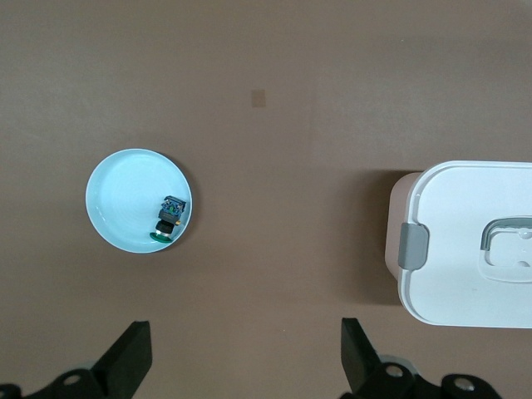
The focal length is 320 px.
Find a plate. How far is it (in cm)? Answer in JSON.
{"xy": [128, 187], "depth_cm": 57.2}
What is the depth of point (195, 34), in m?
0.541
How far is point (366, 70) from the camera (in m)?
0.553
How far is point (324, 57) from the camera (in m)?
0.549
